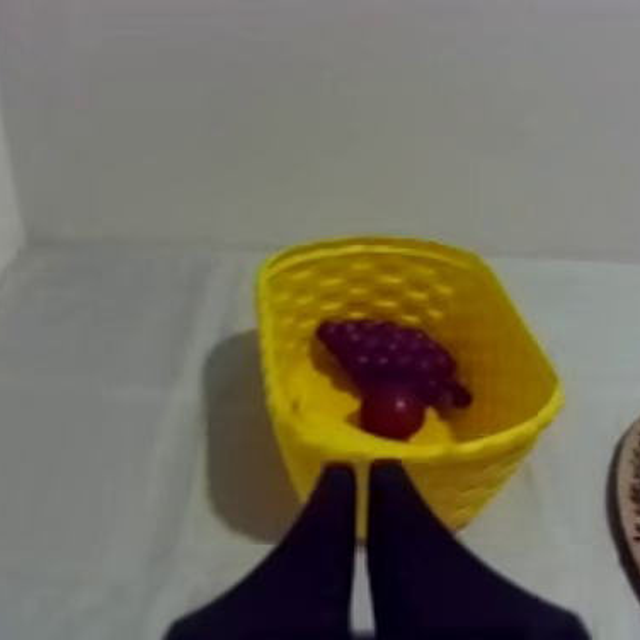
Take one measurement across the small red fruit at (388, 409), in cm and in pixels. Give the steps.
Real size ≈ 5.0 cm
Endpoints: (361, 403), (424, 419)
Size in the image = √((424 - 361)² + (419 - 403)²) = 65 px
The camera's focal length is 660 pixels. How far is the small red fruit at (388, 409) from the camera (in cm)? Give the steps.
Depth = focal length · real size / size in the image = 660 · 5.0 / 65 = 50.8 cm
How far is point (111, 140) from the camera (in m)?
0.683
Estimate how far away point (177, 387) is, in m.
0.569
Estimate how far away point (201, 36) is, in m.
0.622
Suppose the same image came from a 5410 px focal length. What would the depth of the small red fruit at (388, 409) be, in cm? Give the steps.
Depth = focal length · real size / size in the image = 5410 · 5.0 / 65 = 416.2 cm
